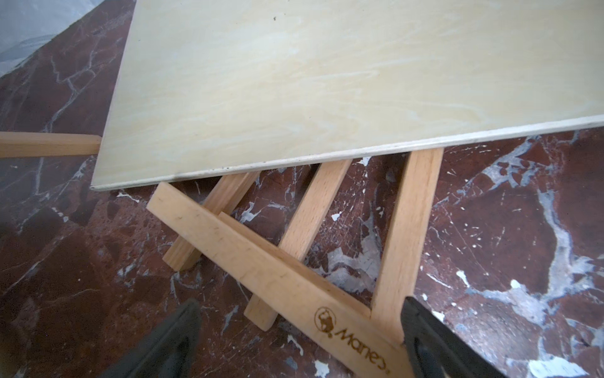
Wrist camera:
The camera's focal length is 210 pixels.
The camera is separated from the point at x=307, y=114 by 15.3 cm.
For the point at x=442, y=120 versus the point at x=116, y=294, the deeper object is the point at x=116, y=294.
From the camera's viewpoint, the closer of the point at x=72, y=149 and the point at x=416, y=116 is the point at x=416, y=116.
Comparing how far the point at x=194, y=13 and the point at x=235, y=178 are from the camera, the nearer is the point at x=235, y=178.
